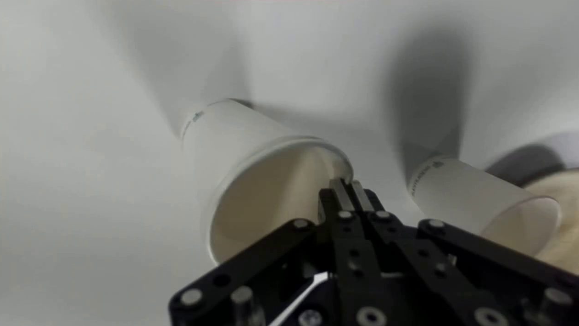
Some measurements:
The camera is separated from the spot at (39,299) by 240 millimeters.
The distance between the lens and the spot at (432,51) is 238 millimeters.
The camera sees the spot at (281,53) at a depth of 206 millimeters.
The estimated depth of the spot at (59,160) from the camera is 197 millimeters.
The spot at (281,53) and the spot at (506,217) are 189 millimeters apart.
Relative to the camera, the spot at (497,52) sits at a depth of 256 millimeters.
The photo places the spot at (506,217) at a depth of 218 millimeters.
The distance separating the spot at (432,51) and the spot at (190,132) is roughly 186 millimeters.
